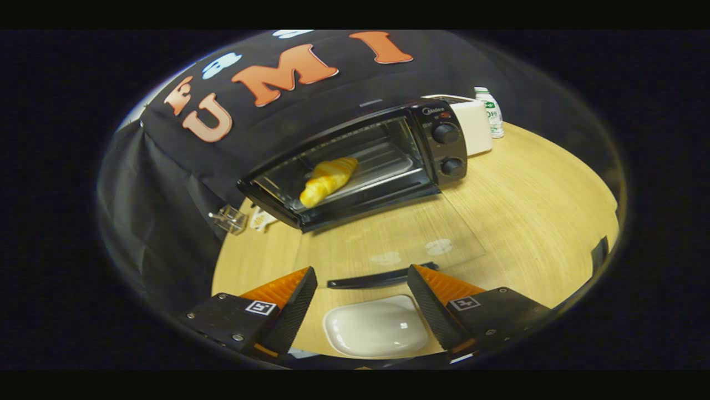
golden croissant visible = Yep
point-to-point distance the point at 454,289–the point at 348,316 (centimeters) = 19.8
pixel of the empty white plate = 374,328
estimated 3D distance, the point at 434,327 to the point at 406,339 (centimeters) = 14.1
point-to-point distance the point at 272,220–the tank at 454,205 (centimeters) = Can't see any tank
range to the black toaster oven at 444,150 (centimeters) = 23.6
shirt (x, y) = No shirt visible
